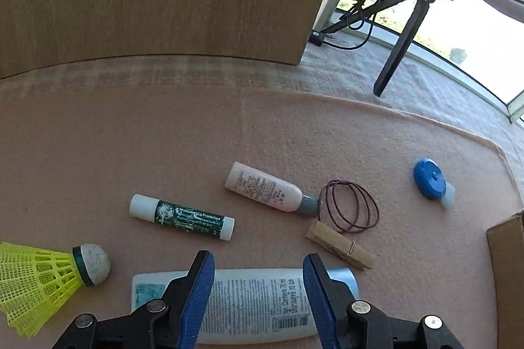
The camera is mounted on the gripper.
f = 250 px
Question: What gripper opening do I need for the bottle at [251, 182]? Measure in millimeters.
Answer: 21 millimetres

Question: Give an estimate of the overall length of the bottle at [251, 182]. Measure in millimeters.
Answer: 68 millimetres

Question: Checking: how far is the shuttlecock from my camera right now? Measure in millimeters.
Answer: 102 millimetres

